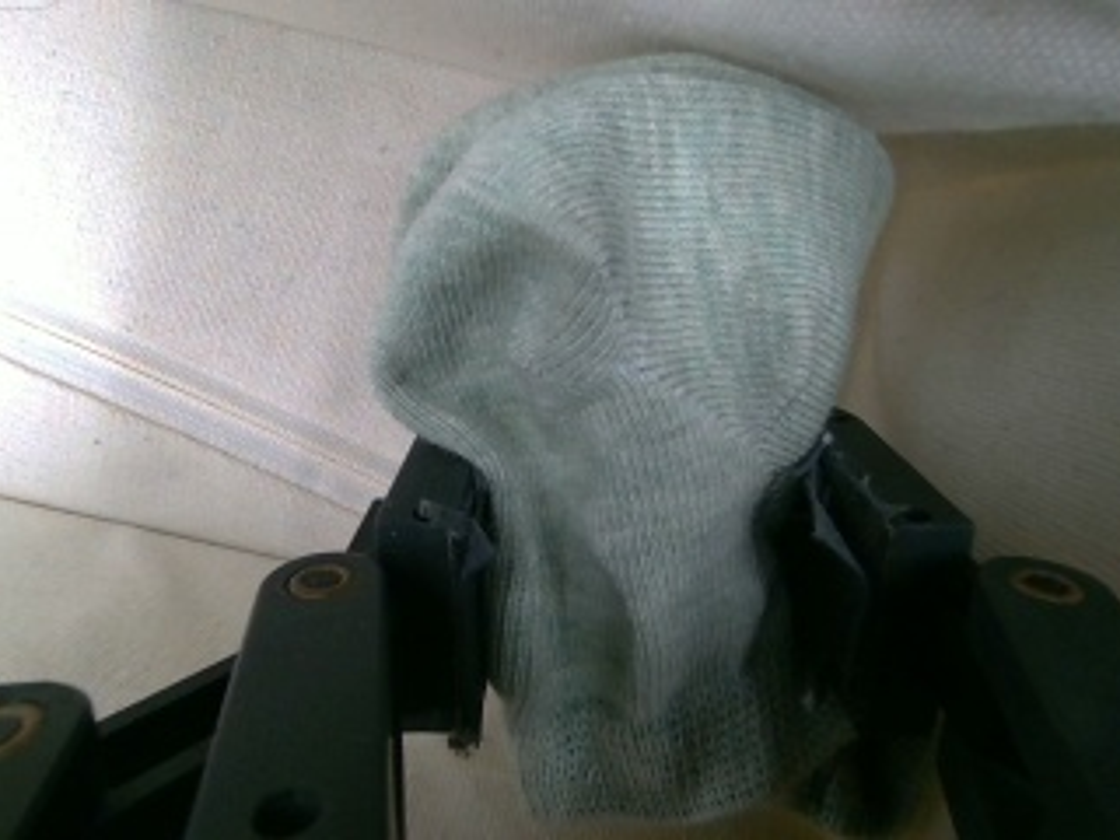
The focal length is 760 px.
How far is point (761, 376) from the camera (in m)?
0.087
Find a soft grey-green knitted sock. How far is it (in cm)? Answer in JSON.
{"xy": [645, 208], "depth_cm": 8.4}
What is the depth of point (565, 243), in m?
0.084
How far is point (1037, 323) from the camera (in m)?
0.090
